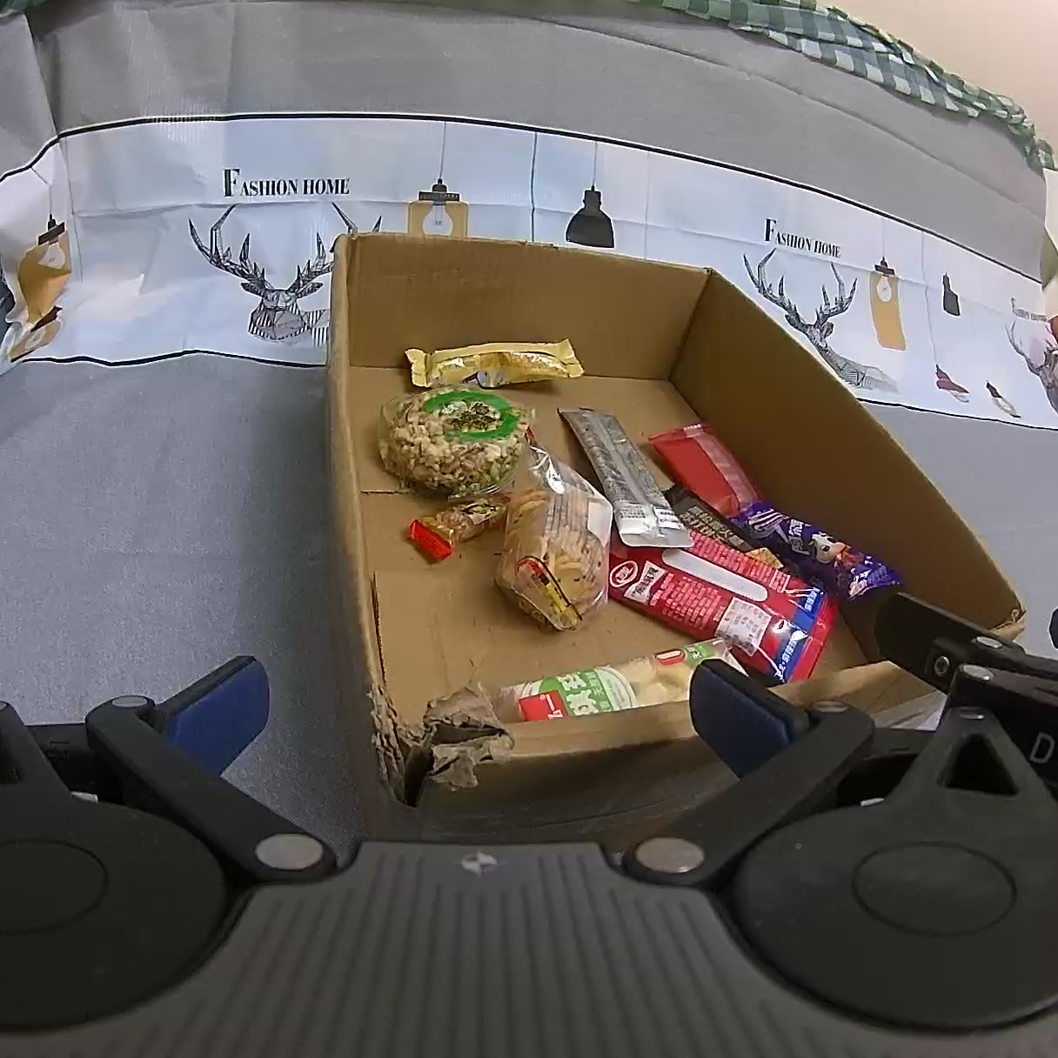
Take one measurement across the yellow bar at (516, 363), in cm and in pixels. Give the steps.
True size ≈ 12.1 cm
Edge pixels: (411, 371), (577, 359)
Size in pixels = sqrt((577 - 411)^2 + (371 - 359)^2) = 166 px
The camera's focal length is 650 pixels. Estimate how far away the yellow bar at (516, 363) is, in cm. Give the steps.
Depth = focal length * true size / size in pixels = 650 * 12.1 / 166 = 47.4 cm
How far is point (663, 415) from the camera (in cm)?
47.1
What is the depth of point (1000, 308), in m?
0.815
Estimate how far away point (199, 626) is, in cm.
30.4
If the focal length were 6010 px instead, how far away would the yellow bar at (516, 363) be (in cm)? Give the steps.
Depth = focal length * true size / size in pixels = 6010 * 12.1 / 166 = 438.1 cm
